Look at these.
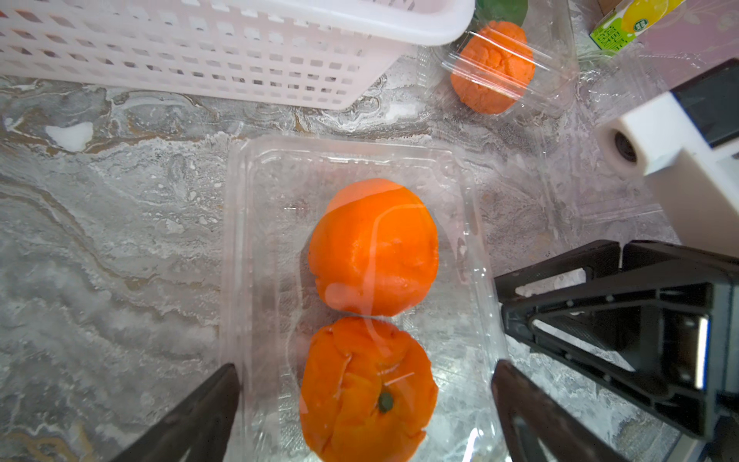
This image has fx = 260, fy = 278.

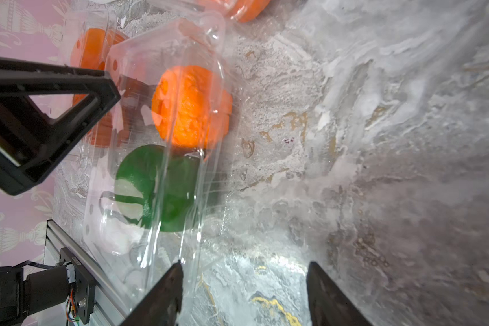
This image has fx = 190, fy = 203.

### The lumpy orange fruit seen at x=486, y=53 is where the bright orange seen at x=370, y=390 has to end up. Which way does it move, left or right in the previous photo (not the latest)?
right

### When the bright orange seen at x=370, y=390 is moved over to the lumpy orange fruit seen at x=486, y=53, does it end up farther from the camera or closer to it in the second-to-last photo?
farther

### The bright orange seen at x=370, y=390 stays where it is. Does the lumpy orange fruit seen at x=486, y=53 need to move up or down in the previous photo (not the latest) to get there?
down

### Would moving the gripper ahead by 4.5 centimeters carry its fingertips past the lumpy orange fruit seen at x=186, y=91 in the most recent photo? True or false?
false

